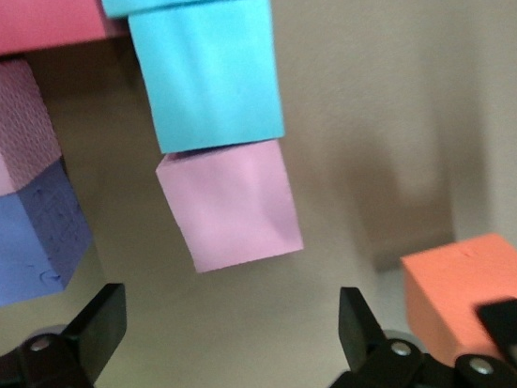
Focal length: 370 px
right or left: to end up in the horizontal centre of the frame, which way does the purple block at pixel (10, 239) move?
right
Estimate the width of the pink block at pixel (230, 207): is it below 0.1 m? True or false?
True.
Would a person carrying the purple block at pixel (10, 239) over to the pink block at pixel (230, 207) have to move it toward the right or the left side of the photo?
right
